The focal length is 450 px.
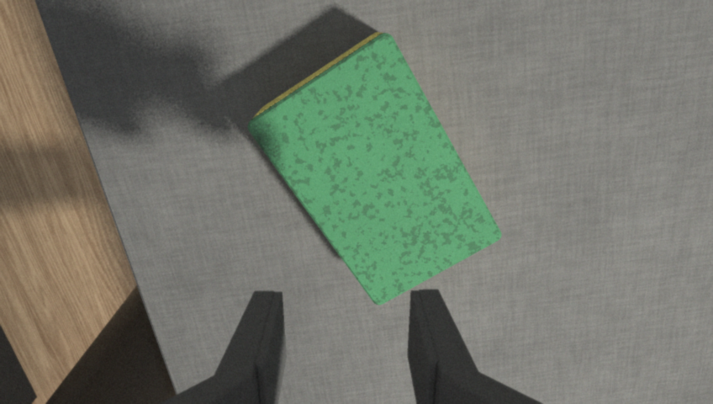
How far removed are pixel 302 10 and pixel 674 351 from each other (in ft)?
0.920

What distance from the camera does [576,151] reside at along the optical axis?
0.716ft

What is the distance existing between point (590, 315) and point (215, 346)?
21.1cm

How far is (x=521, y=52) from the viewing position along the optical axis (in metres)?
0.201

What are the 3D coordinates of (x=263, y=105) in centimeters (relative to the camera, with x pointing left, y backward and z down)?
(4.2, -20.4, -4.4)

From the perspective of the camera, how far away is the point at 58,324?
1158mm

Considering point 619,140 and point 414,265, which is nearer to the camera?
point 414,265

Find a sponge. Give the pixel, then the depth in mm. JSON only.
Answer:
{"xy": [376, 169], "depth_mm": 180}

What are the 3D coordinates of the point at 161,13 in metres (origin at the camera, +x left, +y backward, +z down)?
(0.082, -0.189, -0.079)

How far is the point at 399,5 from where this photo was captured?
0.628 ft

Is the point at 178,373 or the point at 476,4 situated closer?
the point at 476,4

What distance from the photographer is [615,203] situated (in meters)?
0.229

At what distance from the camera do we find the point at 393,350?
0.257m

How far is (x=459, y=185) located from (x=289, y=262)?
99mm

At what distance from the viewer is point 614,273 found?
245 millimetres

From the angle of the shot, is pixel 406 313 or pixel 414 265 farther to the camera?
pixel 406 313

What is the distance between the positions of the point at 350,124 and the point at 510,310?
0.148 meters

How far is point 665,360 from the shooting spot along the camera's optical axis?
268 mm
